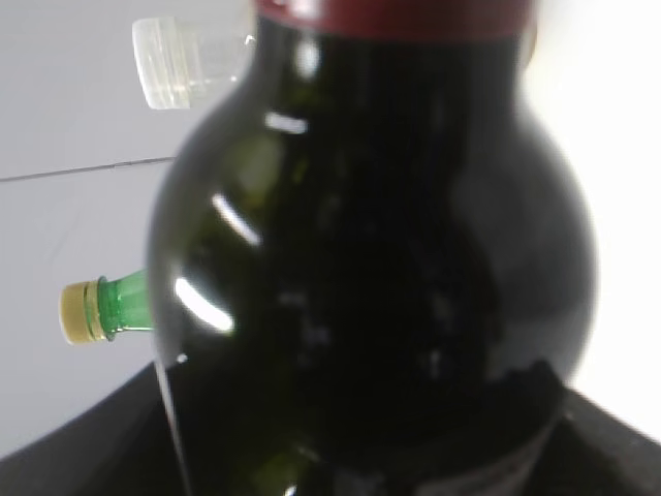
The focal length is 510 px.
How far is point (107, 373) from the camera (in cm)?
50.0
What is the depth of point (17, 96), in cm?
39.1
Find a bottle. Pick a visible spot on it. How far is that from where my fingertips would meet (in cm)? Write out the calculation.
Where the fingertips would meet: pixel (342, 370), depth ~ 12.0 cm
Bottle: pixel (101, 309), depth ~ 25.0 cm
Ahead = object depth - fingertip depth = 25.0 - 12.0 = 13.0 cm
Right of the fingertips ~ -11.6 cm
Down from the fingertips ~ 0.5 cm
Straight-line distance = sqrt(ahead**2 + right**2 + down**2) = sqrt(13.0**2 + (-11.6)**2 + 0.5**2) = 17.4 cm
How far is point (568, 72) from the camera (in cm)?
21.9
